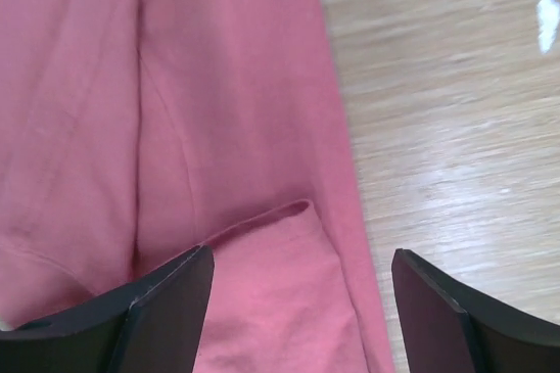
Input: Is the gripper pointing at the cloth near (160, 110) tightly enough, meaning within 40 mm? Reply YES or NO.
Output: NO
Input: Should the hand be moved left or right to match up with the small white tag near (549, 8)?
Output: right
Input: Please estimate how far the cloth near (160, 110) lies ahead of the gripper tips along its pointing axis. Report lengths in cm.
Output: 11.4 cm
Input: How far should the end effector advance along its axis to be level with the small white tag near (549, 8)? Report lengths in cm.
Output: 14.3 cm
